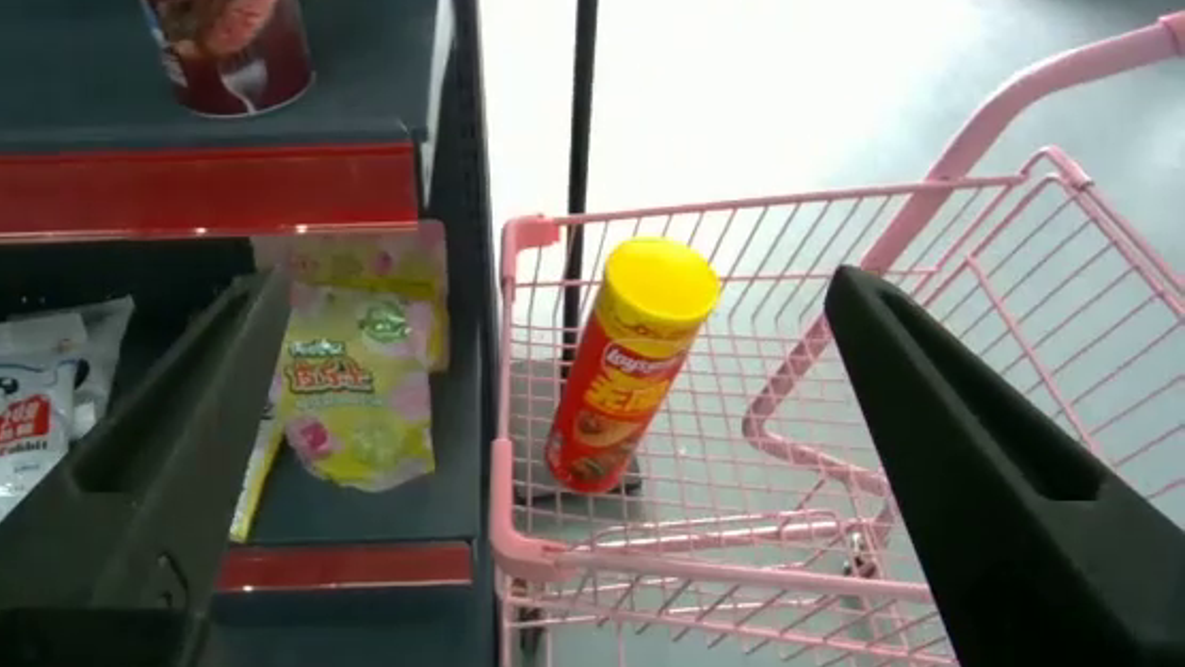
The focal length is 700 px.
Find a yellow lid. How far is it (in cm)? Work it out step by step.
Position in the image: (661, 278)
Opposite edges: (612, 253), (713, 303)
Apparent size = √((713 − 612)² + (303 − 253)²) = 113 px
Actual size ≈ 6.6 cm
Distance from the camera = focal length × actual size ÷ apparent size = 700 × 6.6 ÷ 113 = 40.9 cm
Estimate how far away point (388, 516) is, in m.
0.65
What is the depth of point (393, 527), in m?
0.64
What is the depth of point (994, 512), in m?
0.08
